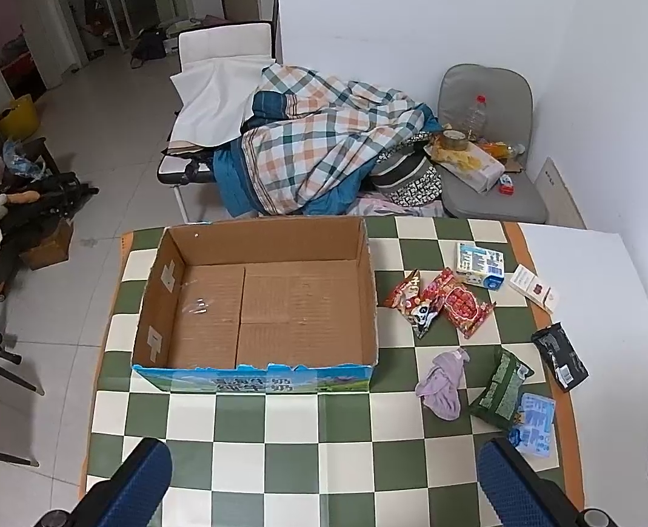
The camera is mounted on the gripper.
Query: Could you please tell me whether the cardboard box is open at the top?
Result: Yes, the cardboard box is open at the top.
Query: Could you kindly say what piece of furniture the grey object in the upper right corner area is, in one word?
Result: Chair
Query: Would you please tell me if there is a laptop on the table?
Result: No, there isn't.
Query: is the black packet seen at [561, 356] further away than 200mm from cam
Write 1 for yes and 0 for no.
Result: 1
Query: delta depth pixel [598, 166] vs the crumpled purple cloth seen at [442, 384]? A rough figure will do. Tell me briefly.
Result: Just about 380mm.
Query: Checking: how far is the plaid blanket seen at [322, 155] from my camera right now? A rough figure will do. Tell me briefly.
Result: The plaid blanket seen at [322, 155] sits about 1129mm away.
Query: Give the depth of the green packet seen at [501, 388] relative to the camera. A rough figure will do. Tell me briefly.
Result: 484mm from the camera.
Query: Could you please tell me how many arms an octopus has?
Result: An octopus has eight arms.
